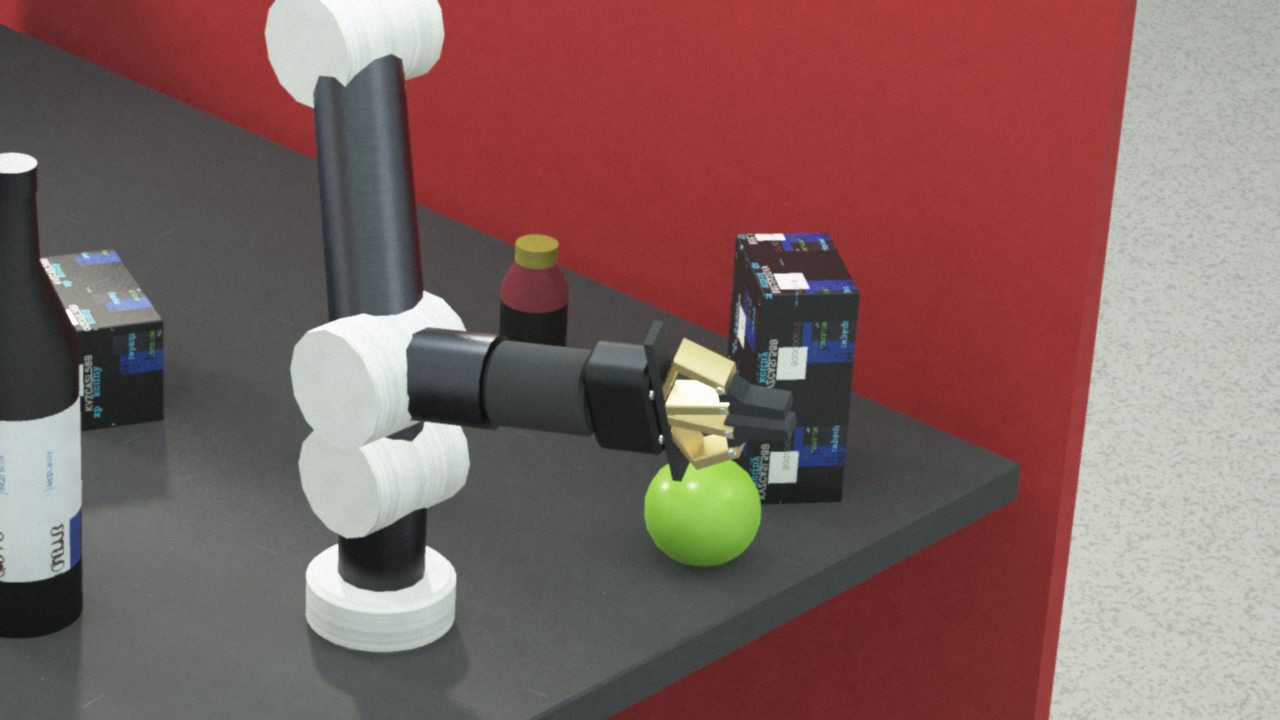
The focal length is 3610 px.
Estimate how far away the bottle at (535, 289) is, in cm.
253.2
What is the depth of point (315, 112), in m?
2.092
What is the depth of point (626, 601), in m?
2.300
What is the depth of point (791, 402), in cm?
196.6
